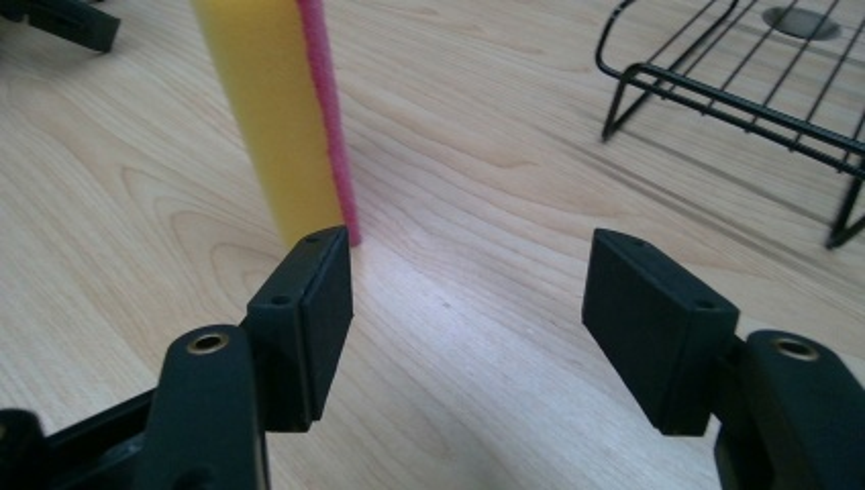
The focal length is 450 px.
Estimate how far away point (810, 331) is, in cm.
16.3
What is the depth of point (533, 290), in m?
0.174
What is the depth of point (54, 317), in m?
0.166
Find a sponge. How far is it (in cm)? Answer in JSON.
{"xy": [266, 35], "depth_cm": 11.1}
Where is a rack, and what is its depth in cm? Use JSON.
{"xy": [757, 64], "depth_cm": 27.8}
